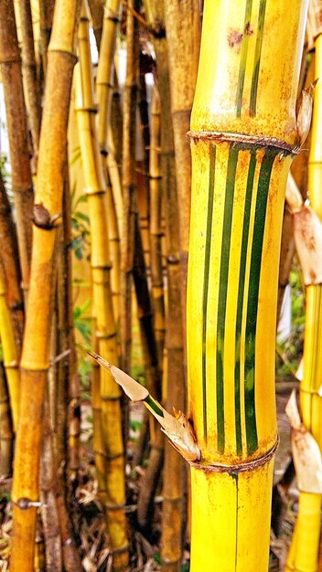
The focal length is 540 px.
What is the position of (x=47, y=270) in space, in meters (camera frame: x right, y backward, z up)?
(-0.13, -0.59, 0.02)

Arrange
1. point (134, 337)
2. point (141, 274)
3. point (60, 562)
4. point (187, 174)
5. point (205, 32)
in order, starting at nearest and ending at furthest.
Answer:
point (205, 32) < point (187, 174) < point (60, 562) < point (141, 274) < point (134, 337)

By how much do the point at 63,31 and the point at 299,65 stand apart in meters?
0.32

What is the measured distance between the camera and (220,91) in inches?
12.1

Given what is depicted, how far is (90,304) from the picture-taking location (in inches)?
80.7

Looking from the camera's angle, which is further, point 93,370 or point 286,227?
point 93,370

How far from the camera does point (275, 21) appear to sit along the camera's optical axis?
0.96ft

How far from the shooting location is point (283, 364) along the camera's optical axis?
2.69 m

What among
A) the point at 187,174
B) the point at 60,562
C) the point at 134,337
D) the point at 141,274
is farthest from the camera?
the point at 134,337

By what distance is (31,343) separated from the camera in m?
0.62

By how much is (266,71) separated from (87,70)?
53 centimetres

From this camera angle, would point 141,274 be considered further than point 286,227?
Yes

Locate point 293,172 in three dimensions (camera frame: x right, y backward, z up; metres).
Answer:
(0.19, -0.78, 0.16)

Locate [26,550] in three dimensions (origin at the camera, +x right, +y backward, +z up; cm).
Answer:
(-16, -66, -32)

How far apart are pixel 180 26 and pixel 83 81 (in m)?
0.30

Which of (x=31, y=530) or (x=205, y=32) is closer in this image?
(x=205, y=32)

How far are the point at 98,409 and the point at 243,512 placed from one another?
765 mm

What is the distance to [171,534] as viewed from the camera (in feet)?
2.79

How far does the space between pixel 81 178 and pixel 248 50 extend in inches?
86.4

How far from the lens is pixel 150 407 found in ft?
1.15

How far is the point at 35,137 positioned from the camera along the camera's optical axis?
2.56 ft

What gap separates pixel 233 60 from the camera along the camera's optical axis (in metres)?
0.30

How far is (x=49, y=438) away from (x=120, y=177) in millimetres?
611
